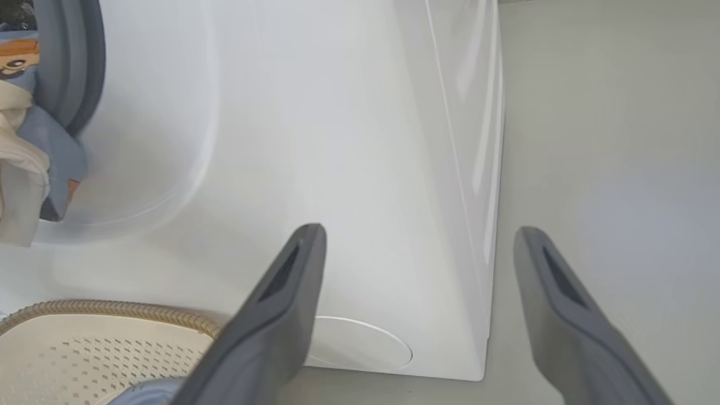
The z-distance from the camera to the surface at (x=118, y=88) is 25.3 cm.
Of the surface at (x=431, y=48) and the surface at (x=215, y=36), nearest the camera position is the surface at (x=215, y=36).
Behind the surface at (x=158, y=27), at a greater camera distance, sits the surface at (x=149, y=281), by 17.6 cm.
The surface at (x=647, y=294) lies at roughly 43.4 cm from the camera.
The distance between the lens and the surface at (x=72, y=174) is 30.7 cm.
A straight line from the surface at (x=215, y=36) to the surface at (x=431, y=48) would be 9.5 cm long.
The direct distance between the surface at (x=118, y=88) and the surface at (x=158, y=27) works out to 5.7 cm.
